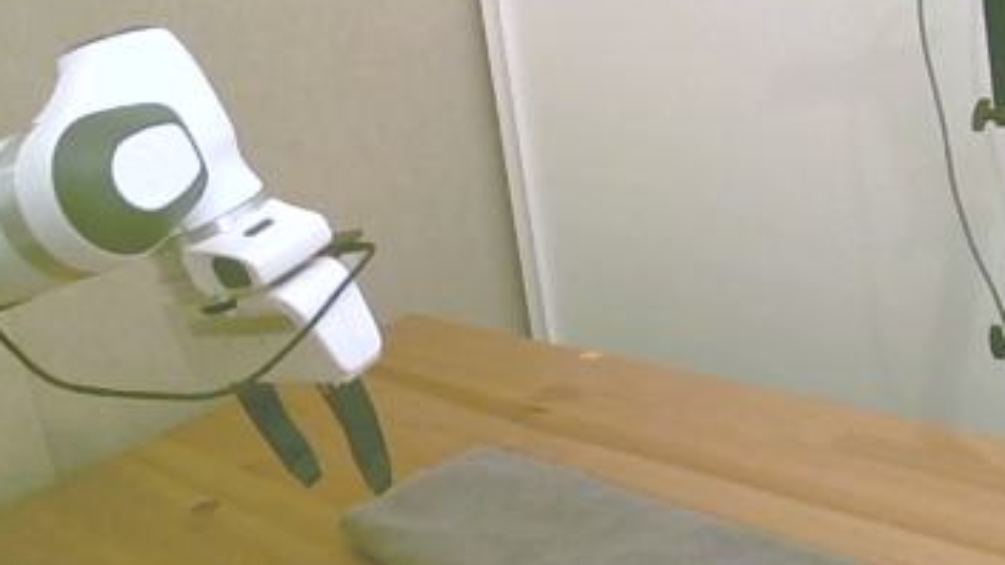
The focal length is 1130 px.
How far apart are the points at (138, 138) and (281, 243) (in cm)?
10.7
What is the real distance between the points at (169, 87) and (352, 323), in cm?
18.2
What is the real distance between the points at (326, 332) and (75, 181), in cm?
17.0
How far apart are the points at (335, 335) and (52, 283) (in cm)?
16.2
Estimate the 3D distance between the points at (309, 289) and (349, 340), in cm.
4.0
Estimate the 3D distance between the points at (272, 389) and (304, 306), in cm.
15.7
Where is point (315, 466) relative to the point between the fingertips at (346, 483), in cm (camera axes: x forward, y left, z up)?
2.9, 2.9, 0.5
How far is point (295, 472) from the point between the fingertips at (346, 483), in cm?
4.4
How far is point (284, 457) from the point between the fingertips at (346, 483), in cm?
5.3
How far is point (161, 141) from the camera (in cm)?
64.4
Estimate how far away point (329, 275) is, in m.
0.701
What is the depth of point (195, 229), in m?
0.710
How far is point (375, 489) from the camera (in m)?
0.760
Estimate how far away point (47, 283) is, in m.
0.644
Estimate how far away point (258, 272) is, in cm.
67.6
